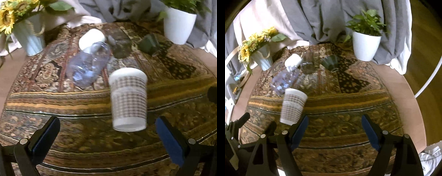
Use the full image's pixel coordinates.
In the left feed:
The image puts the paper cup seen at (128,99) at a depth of 7 inches.
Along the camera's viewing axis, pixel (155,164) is 6 inches out.
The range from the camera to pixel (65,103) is 9 inches.
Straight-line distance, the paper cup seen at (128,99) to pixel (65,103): 6 inches.
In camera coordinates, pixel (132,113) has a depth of 6 inches.
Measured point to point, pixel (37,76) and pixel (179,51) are 19 inches apart.
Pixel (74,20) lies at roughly 19 inches from the camera.
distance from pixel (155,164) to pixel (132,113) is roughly 4 inches
